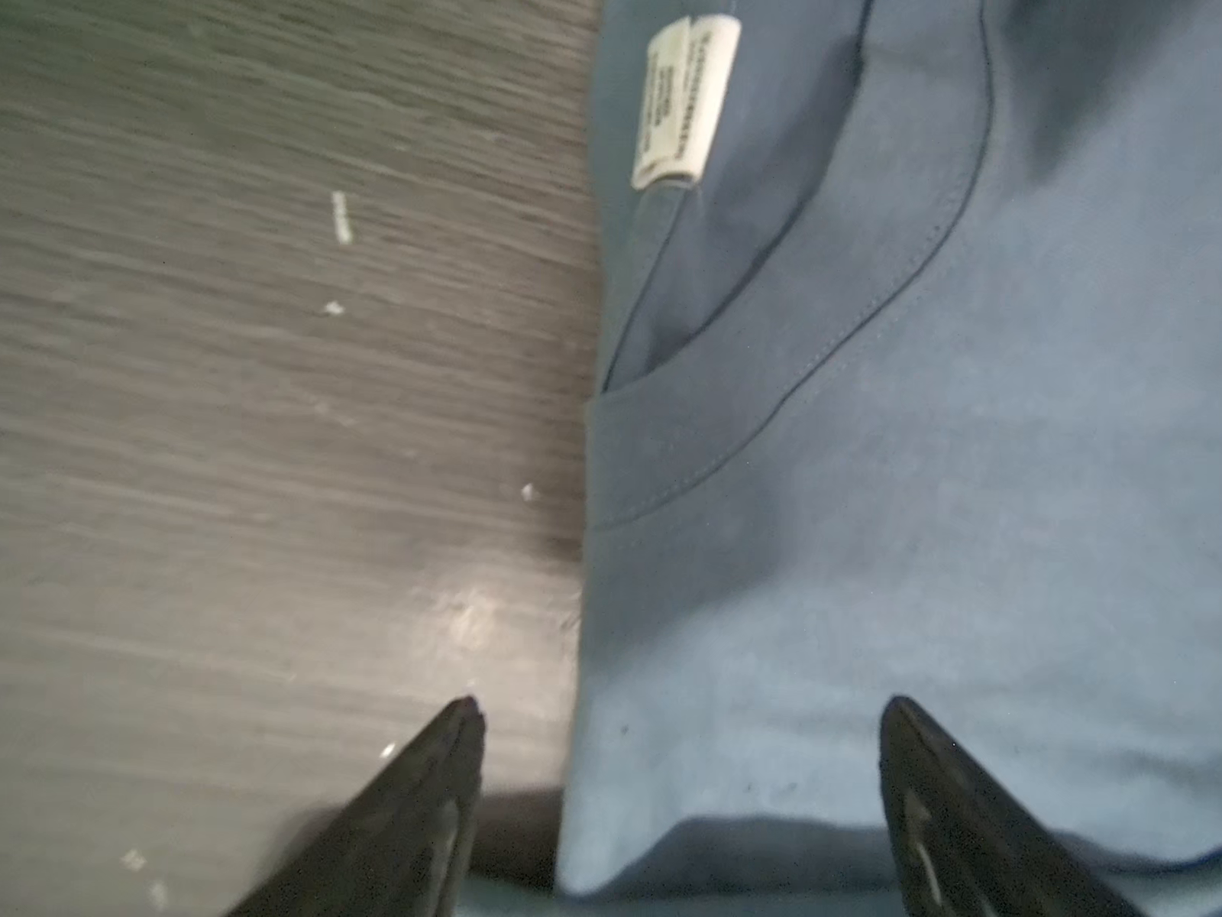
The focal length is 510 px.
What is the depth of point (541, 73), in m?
0.107
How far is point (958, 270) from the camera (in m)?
0.099
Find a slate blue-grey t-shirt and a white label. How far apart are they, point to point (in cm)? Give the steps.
Slate blue-grey t-shirt: at (1036, 475), depth ≈ 10.9 cm
White label: at (685, 105), depth ≈ 10.2 cm
Offset in the image plane ≈ 10.2 cm
Depth offset = 10.9 - 10.2 = 0.7 cm
Total distance = sqrt(offset in the image plane^2 + depth offset^2) = sqrt(10.2^2 + 0.7^2) = 10.2 cm
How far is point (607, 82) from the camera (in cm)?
10.7
